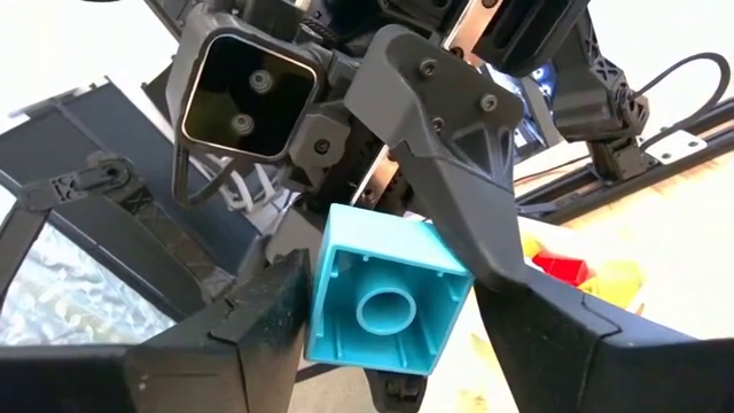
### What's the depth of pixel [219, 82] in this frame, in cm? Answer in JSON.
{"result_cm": 13.5}

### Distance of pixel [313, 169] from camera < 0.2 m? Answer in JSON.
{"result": true}

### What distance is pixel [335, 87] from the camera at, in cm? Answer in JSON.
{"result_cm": 14.7}

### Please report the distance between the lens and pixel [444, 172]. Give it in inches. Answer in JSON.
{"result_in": 4.0}

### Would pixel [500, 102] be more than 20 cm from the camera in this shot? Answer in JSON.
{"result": false}

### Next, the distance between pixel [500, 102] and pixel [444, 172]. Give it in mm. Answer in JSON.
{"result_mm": 50}

